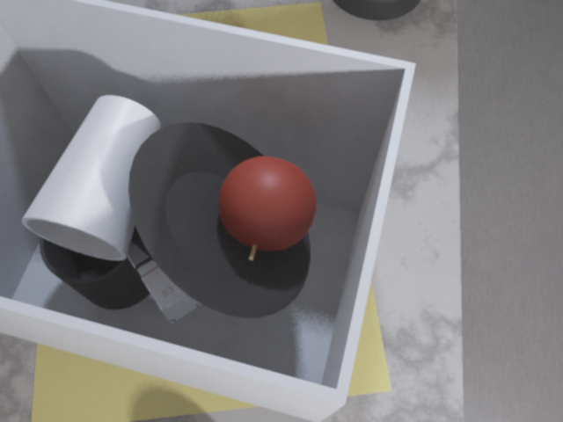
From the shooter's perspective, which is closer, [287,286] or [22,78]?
[287,286]

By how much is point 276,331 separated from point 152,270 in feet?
0.486

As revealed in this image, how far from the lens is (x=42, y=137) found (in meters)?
0.474

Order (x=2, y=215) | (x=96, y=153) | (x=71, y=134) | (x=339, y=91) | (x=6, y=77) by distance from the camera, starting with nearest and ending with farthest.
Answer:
(x=96, y=153), (x=339, y=91), (x=6, y=77), (x=2, y=215), (x=71, y=134)

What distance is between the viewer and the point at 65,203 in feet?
1.031

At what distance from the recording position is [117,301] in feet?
1.509

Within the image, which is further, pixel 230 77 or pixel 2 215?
pixel 2 215

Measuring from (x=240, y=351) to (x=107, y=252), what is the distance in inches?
6.34

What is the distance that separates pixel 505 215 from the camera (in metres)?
1.531

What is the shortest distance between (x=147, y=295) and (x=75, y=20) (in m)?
0.242

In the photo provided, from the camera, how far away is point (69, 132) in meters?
0.516

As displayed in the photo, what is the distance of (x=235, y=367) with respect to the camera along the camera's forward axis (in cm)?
25.0

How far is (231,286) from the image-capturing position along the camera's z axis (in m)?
0.339

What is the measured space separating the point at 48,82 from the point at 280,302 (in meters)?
0.276

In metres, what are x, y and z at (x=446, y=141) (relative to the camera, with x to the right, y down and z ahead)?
(0.171, -0.073, 0.554)

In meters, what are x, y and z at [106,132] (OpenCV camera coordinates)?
(-0.111, -0.050, 0.339)

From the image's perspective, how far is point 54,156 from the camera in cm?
50.0
